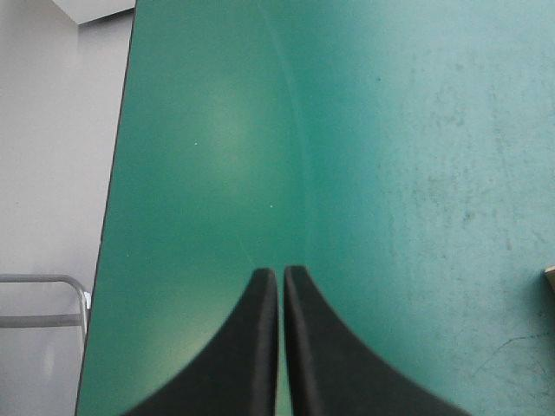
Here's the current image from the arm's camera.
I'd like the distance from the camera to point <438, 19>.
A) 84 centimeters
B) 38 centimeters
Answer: B
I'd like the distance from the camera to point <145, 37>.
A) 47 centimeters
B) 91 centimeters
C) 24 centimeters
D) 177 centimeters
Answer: A
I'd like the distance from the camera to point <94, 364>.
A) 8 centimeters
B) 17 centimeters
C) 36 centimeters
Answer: C
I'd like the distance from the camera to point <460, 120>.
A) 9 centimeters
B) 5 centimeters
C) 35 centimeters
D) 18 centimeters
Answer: C
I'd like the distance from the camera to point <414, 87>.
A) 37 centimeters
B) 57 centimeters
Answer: A
